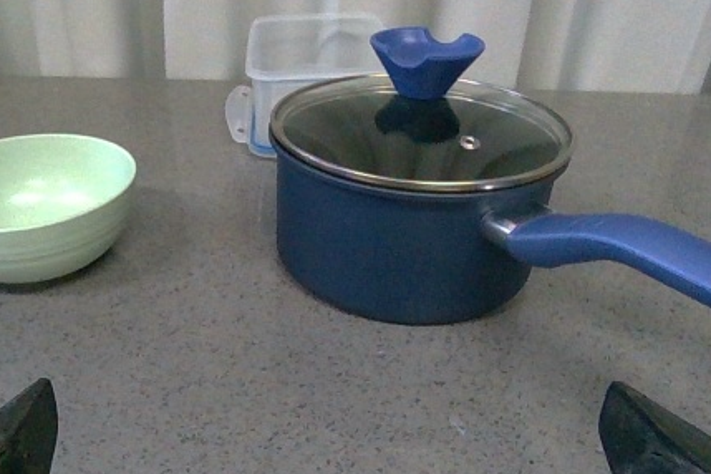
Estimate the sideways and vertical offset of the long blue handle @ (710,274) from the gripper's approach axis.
15 cm to the right, 5 cm down
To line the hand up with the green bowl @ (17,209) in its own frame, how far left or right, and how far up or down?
17 cm to the left, 13 cm down
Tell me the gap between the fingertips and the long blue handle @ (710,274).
About 20 cm
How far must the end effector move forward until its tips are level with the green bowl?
About 32 cm
